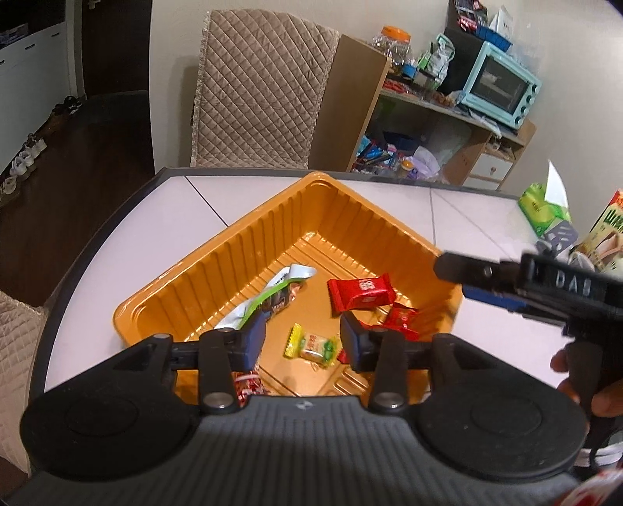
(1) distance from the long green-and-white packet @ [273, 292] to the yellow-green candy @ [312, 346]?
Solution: 6.1 cm
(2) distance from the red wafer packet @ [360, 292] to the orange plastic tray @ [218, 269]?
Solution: 14.0 cm
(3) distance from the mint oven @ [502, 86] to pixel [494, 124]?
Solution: 19.6 cm
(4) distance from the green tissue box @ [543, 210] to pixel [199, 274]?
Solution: 74.0 cm
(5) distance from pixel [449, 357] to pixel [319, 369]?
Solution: 19.5 cm
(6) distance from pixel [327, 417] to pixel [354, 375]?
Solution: 21.8 cm
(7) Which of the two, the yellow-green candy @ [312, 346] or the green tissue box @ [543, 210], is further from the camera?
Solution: The green tissue box
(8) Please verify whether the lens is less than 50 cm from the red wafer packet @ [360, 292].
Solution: Yes
